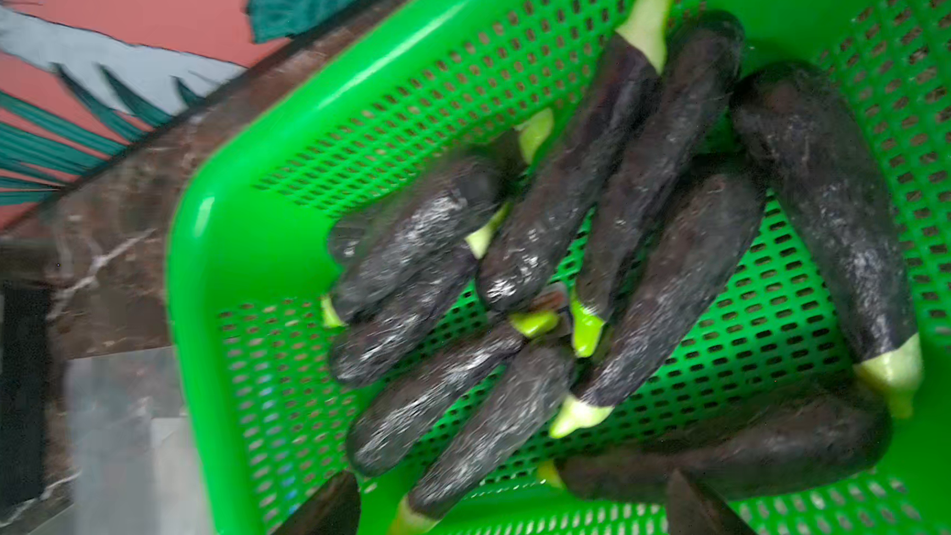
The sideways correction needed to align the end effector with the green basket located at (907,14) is 5.8 inches right.
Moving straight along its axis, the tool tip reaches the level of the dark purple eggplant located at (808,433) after 1.9 inches.
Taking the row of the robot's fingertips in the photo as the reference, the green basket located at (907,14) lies above it.
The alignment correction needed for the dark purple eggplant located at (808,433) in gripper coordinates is 4.9 inches right and 1.4 inches down.
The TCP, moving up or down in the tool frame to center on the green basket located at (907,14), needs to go 4.3 inches up.
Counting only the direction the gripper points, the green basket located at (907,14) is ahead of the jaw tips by 4.1 inches.
